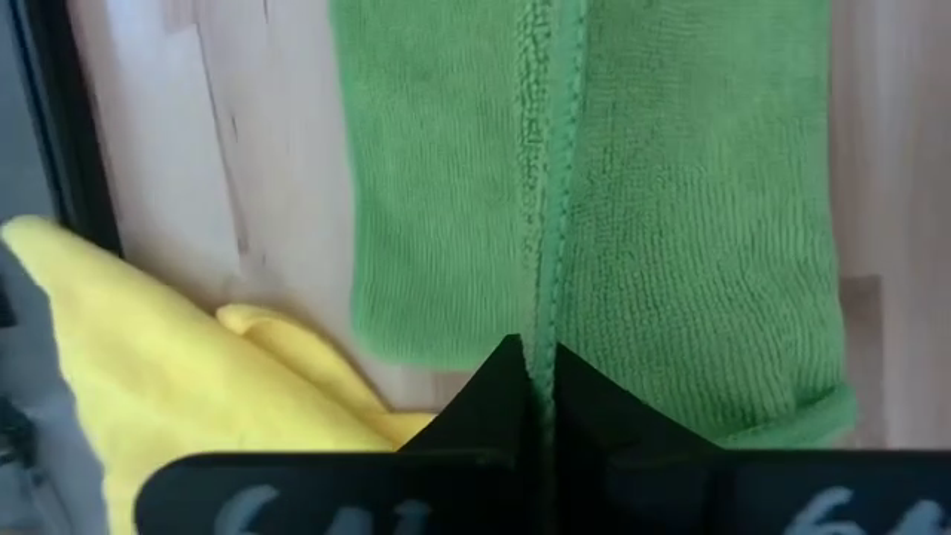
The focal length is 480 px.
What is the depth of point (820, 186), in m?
0.135
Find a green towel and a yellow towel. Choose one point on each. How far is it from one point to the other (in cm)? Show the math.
Green towel: at (621, 116), depth ≈ 14.3 cm
Yellow towel: at (130, 329), depth ≈ 24.1 cm
Offset in the image plane ≈ 23.2 cm
Depth offset = 24.1 - 14.3 = 9.8 cm
Straight-line distance = sqrt(offset in the image plane^2 + depth offset^2) = sqrt(23.2^2 + 9.8^2) = 25.2 cm
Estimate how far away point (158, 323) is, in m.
0.234
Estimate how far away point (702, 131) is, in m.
0.140
